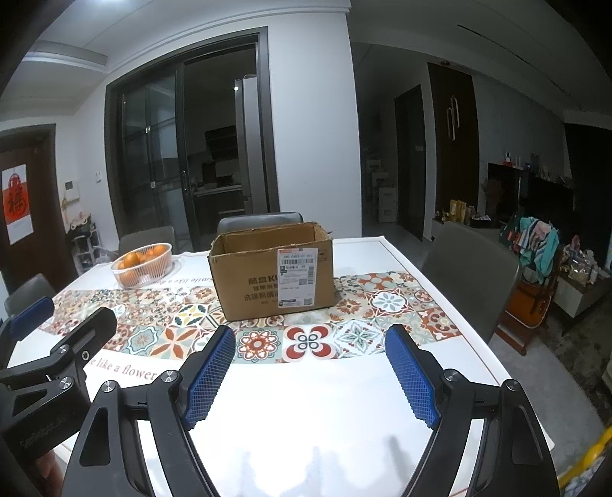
The table seen at (x=306, y=420) appears at a camera distance of twenty-six centimetres.
As the crow flies, the table seen at (x=306, y=420) to the spot at pixel (x=201, y=348) is twenty-four centimetres.
From the viewpoint of this photo, the chair seen at (x=472, y=275) is forty-seven centimetres away.
The 3D distance between the chair seen at (x=472, y=275) and the spot at pixel (x=169, y=251) comes to ninety-two centimetres.
